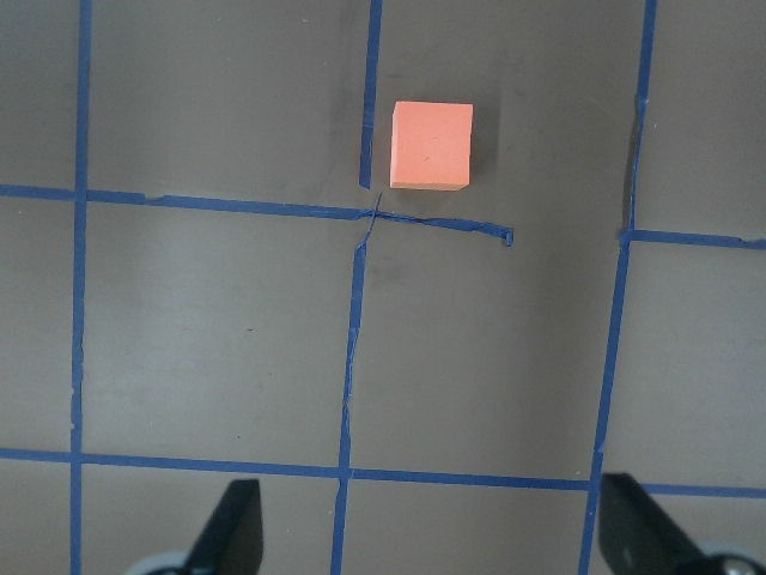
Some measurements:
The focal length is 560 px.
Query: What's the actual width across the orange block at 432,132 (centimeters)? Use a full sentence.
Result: In reality, the orange block at 432,132 is 5.9 cm wide.
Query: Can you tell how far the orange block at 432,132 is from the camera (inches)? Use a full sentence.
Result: The camera is separated from the orange block at 432,132 by 16.7 in.
